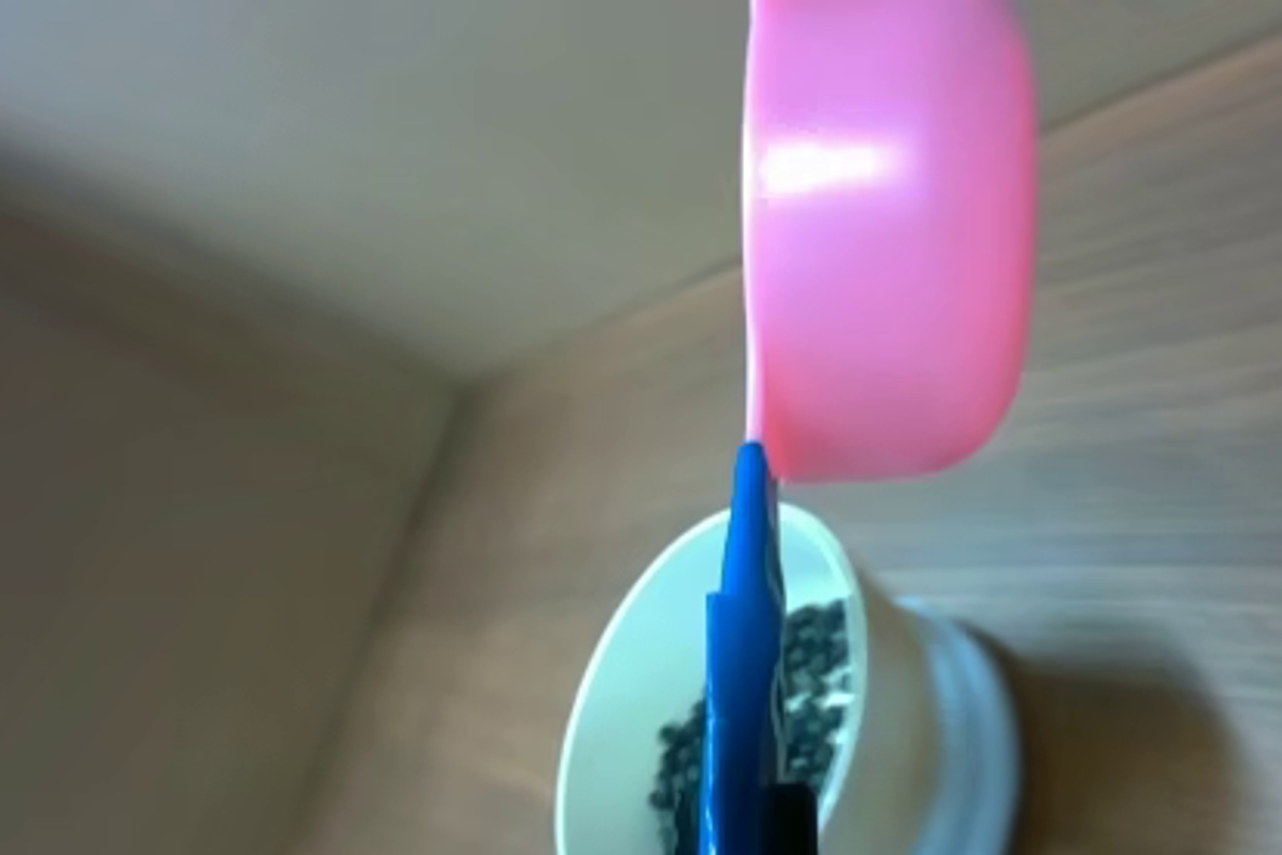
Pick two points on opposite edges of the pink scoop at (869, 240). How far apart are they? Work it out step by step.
True size ~ 3.5 cm
Endpoints: (744, 240), (1032, 240)
Size in pixels = 1032 - 744 = 288 px
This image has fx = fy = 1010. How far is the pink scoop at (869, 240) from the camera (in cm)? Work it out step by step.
Depth = focal length * true size / size in pixels = 1010 * 3.5 / 288 = 12.3 cm
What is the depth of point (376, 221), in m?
0.79
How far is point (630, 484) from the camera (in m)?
0.69
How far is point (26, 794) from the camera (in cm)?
86.2
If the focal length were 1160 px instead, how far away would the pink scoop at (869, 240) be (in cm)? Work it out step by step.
Depth = focal length * true size / size in pixels = 1160 * 3.5 / 288 = 14.1 cm
